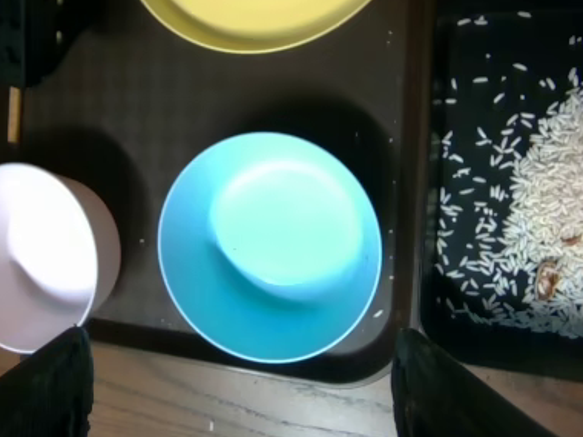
<question>Can the hand, opened 7 centimeters, get around the light blue bowl? Reply YES or NO.</question>
<answer>NO.</answer>
<question>The light blue bowl is how far from the camera? (in cm) A rough figure will do. Tell me briefly.</question>
<answer>The camera is 30 centimeters from the light blue bowl.</answer>
